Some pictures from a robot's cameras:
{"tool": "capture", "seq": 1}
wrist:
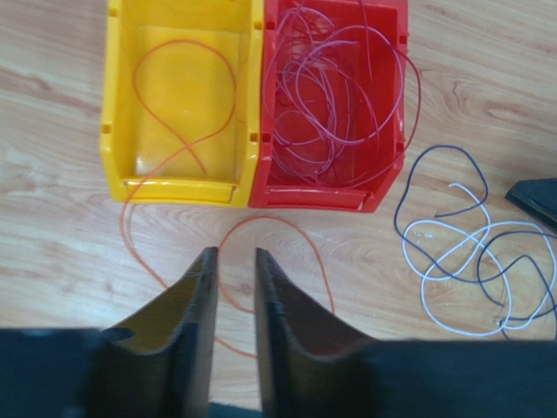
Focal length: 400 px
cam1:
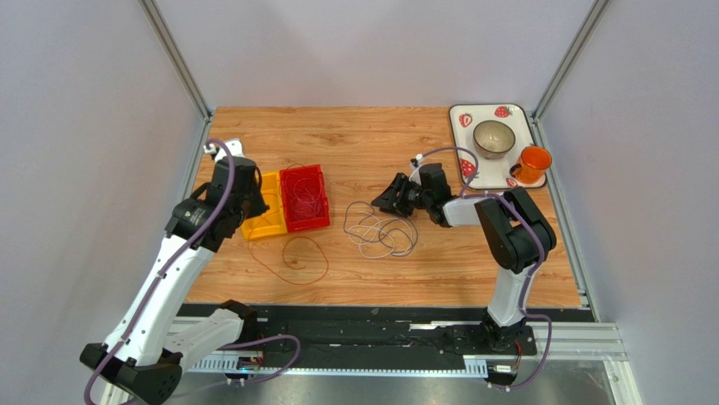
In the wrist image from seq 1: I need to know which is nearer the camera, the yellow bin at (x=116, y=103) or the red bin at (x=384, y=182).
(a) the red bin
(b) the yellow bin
(b) the yellow bin
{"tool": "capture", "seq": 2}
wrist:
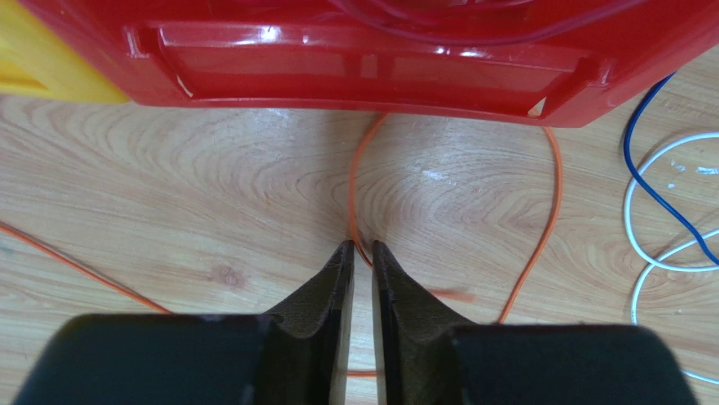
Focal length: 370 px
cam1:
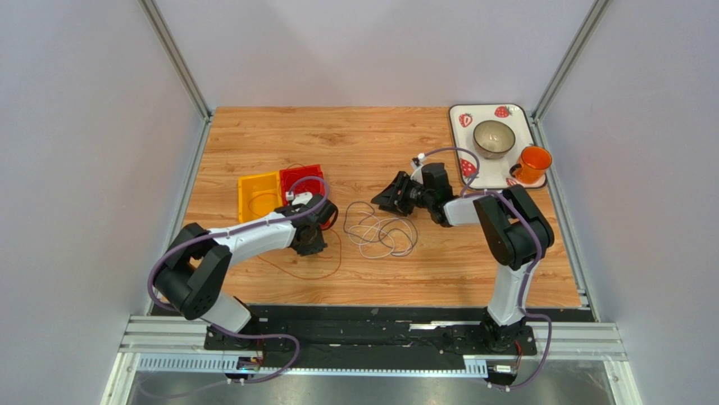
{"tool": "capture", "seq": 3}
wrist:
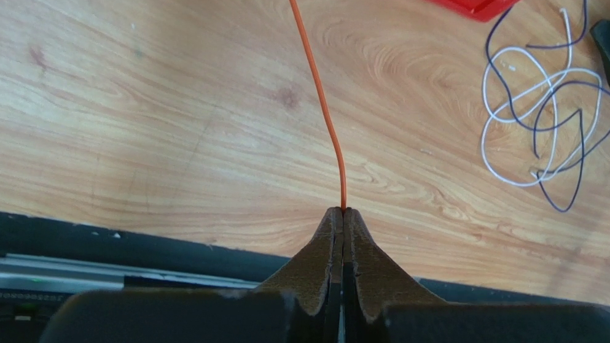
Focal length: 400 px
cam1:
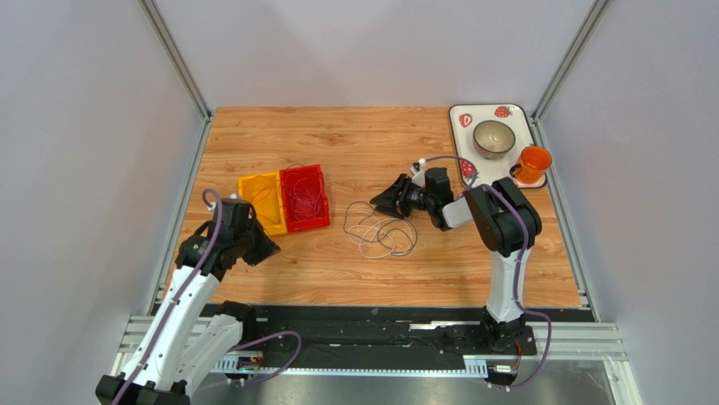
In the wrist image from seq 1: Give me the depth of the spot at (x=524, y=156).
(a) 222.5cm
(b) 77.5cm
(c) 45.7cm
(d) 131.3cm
(c) 45.7cm
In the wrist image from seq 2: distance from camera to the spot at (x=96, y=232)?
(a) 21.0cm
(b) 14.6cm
(b) 14.6cm
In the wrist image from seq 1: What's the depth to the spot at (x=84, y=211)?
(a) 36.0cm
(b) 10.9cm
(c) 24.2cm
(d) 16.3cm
(a) 36.0cm
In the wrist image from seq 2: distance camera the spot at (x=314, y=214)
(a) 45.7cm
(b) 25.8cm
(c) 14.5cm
(c) 14.5cm
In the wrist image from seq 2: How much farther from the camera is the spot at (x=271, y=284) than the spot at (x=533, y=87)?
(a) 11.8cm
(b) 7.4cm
(b) 7.4cm
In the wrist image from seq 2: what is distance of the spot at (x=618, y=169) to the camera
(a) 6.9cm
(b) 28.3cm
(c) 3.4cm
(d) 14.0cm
(d) 14.0cm
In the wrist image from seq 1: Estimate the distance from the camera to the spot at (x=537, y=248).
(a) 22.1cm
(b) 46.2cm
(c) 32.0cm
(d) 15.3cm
(b) 46.2cm
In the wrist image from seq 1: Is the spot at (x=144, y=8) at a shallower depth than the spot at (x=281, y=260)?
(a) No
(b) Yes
(b) Yes
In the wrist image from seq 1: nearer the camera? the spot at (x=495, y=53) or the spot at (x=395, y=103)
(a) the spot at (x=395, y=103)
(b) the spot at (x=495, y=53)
(a) the spot at (x=395, y=103)
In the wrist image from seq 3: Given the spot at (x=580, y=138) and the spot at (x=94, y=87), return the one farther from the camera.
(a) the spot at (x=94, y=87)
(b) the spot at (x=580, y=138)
(b) the spot at (x=580, y=138)
